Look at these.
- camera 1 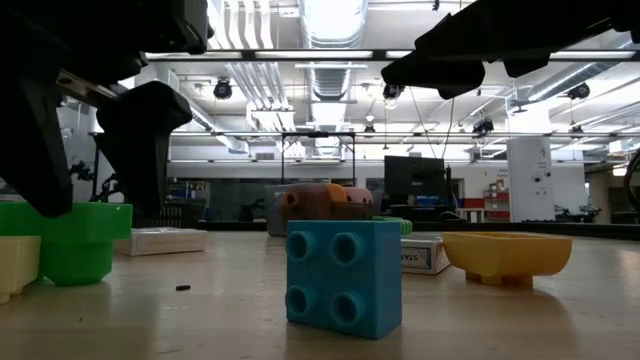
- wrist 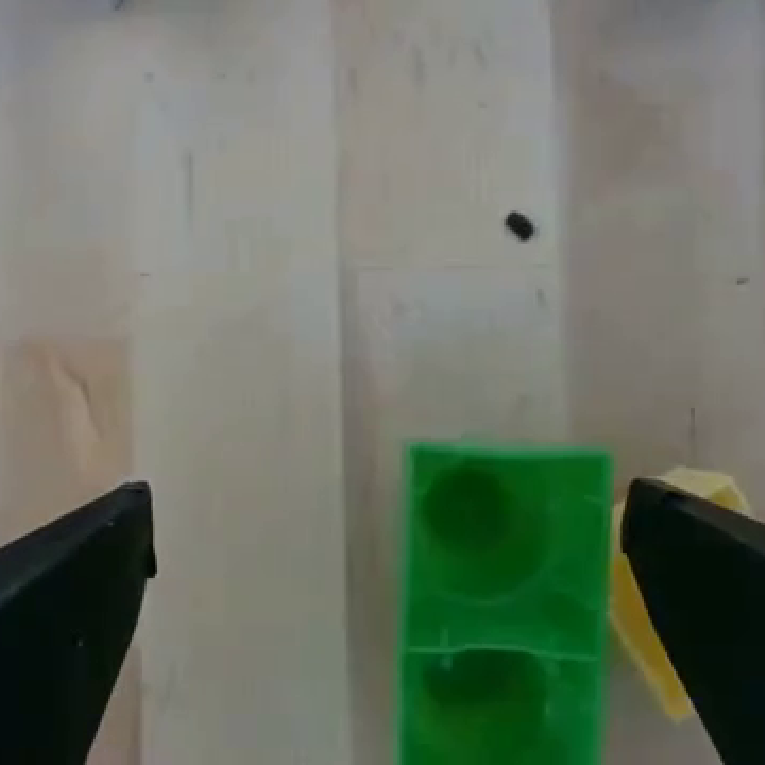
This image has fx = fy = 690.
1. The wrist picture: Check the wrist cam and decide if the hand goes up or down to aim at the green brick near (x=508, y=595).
Down
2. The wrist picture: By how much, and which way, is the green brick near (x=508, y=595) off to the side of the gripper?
Right 1.7 centimetres
